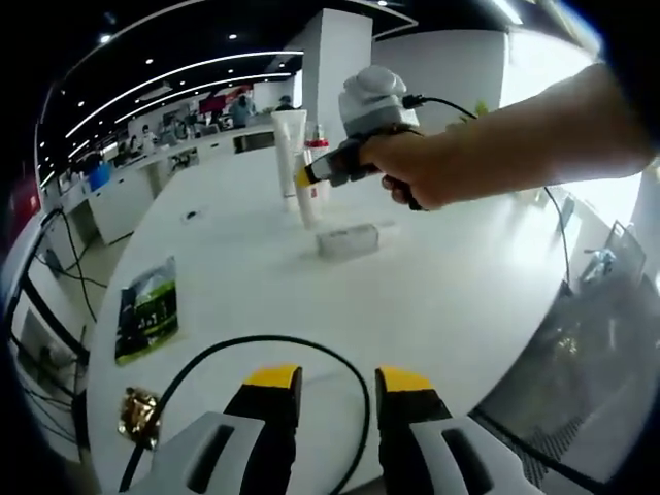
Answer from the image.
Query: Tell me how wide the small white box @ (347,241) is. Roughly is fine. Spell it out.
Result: four centimetres
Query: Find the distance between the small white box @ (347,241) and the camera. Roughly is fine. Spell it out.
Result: twenty-eight centimetres
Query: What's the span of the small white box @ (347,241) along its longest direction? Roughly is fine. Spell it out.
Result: nine centimetres
